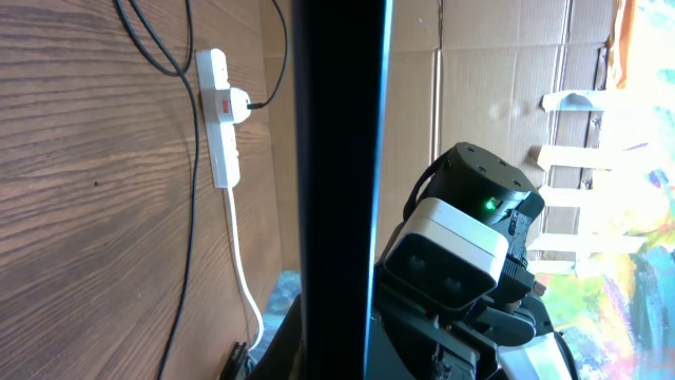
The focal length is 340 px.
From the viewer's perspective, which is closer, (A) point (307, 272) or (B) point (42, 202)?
(A) point (307, 272)

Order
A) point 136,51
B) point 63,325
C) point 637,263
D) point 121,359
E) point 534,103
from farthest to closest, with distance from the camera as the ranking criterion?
point 637,263
point 534,103
point 136,51
point 121,359
point 63,325

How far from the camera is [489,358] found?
7.32 inches

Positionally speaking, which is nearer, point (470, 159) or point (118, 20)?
point (470, 159)

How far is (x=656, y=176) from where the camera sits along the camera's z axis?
90.4 centimetres

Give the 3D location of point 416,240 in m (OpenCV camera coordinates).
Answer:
(0.035, 0.022, 0.155)

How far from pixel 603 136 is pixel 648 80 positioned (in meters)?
0.158

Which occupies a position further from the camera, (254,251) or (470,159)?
(254,251)

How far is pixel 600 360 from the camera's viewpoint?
3.414 ft

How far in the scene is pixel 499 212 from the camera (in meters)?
0.217

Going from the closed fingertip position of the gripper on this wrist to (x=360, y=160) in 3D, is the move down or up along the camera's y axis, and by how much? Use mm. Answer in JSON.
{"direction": "up", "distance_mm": 38}

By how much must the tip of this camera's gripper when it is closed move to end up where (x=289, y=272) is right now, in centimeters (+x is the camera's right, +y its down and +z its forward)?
(-15.1, 22.1, 96.7)

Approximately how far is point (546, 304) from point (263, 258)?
33.36 inches

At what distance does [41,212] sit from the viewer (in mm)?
238

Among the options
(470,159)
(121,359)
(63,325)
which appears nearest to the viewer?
(470,159)

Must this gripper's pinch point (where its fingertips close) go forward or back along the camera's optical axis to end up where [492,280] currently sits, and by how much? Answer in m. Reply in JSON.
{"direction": "forward", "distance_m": 0.050}

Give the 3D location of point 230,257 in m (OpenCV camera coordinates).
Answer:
(-0.188, 0.116, 0.597)

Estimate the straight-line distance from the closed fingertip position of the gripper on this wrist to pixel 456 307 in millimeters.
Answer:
98

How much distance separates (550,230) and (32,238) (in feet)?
3.563

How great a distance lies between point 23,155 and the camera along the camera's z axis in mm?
226

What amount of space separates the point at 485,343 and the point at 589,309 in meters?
1.089

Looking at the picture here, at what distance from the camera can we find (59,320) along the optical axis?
25.0cm

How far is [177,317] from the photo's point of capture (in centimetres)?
41.4

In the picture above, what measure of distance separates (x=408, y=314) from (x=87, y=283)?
261mm

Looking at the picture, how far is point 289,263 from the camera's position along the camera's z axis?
1042 mm

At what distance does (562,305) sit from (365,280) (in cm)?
120.8

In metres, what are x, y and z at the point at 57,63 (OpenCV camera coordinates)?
(-0.211, -0.095, 0.255)
